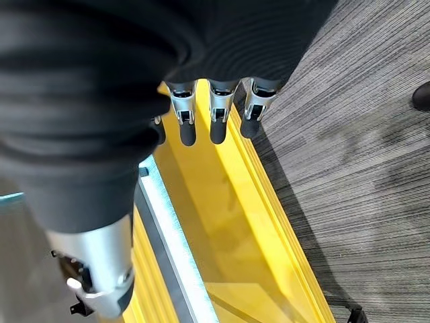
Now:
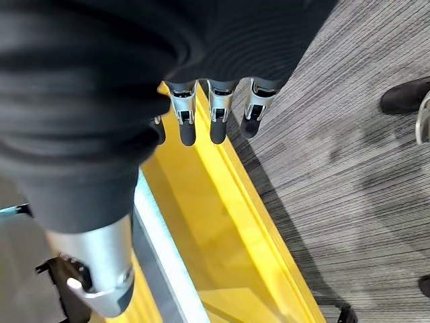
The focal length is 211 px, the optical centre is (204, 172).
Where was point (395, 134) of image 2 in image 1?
[426, 132]
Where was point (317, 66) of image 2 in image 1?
[346, 56]
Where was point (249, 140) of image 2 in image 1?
[267, 133]
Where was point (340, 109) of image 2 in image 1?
[368, 103]
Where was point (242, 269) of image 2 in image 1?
[252, 263]
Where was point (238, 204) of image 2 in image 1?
[252, 198]
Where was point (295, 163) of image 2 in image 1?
[314, 158]
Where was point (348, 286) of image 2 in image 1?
[360, 288]
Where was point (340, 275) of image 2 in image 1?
[353, 276]
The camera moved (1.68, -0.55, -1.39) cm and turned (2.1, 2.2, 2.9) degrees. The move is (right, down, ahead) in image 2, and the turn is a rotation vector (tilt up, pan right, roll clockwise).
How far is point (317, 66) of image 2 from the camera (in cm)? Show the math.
Match in image 1: (346, 56)
Lens distortion: small
Without the rotation = (346, 56) rotated by (-2.1, -2.2, -2.9) degrees = (326, 62)
Disparity in x = 326 - 317 = 9 px, too small to triangulate
Estimated depth ≈ 55.4 cm
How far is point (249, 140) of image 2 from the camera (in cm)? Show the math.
Match in image 1: (267, 133)
Lens distortion: small
Without the rotation = (267, 133) rotated by (-2.1, -2.2, -2.9) degrees = (256, 138)
Disparity in x = 256 - 249 = 7 px, too small to triangulate
Estimated depth ≈ 73.2 cm
